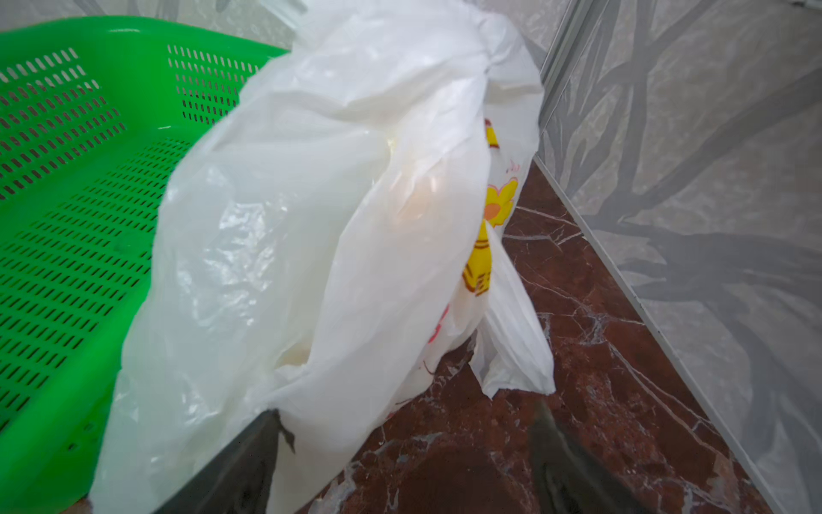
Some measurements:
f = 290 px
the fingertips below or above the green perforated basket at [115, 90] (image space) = below
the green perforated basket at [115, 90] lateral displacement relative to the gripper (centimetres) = left: 29
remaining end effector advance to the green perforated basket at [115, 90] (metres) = 0.27
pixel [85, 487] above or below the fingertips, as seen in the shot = below
